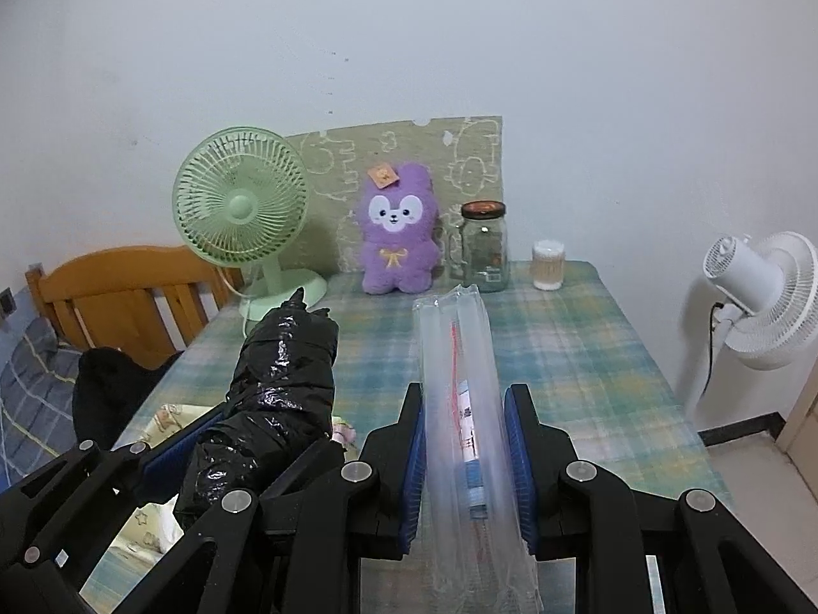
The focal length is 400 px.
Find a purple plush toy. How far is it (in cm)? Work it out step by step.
Location: (397, 215)
Opposite edges: (362, 230), (433, 227)
Size in the image = √((433 − 362)² + (230 − 227)²) = 71 px
Physical size ≈ 12.0 cm
Depth = focal length × physical size / size in the image = 400 × 12.0 / 71 = 67.6 cm
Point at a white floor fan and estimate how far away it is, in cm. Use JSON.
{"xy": [776, 282], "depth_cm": 57.3}
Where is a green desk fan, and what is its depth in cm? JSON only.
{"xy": [240, 192], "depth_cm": 47.4}
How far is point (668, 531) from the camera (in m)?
0.062
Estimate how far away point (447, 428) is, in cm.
10.5
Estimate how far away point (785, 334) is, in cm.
52.6
